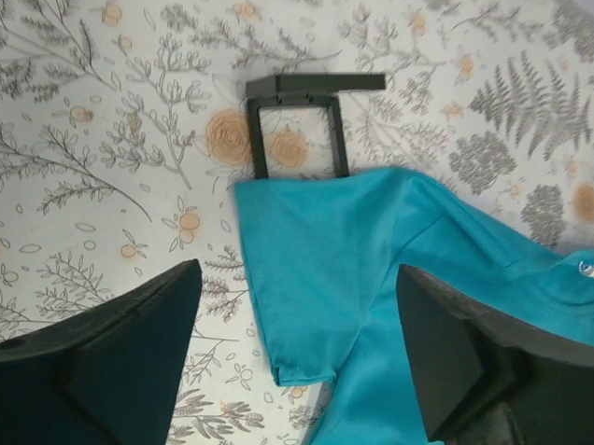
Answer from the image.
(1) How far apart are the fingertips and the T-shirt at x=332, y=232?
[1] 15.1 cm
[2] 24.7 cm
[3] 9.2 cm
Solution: 1
